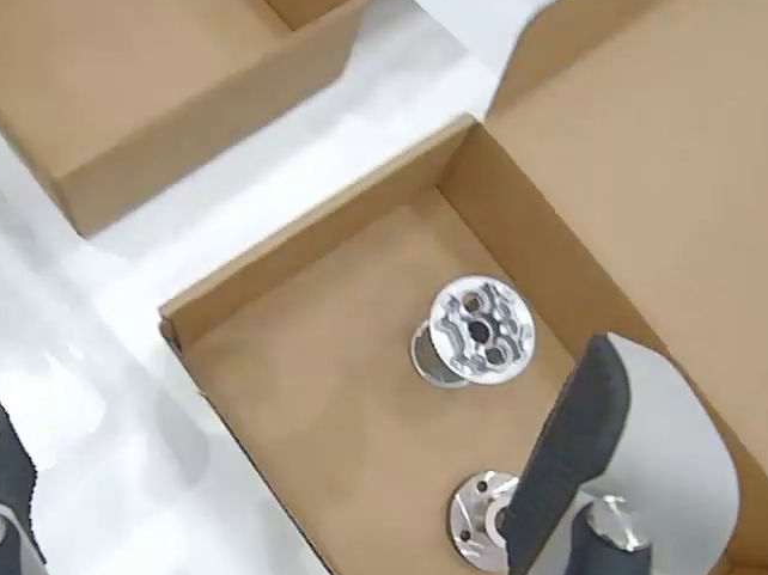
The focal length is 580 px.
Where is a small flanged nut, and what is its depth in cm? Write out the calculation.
Position in the image: (475, 526)
Opposite edges: (473, 568), (485, 471)
Apparent size = √((485 - 473)² + (568 - 471)²) = 98 px
True size ≈ 5.1 cm
Depth = focal length × true size / apparent size = 580 × 5.1 / 98 = 30.2 cm
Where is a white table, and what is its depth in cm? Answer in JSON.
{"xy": [122, 286], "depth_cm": 33.6}
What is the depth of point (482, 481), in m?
0.31
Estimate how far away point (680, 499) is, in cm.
7.8
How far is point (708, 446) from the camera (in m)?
0.08
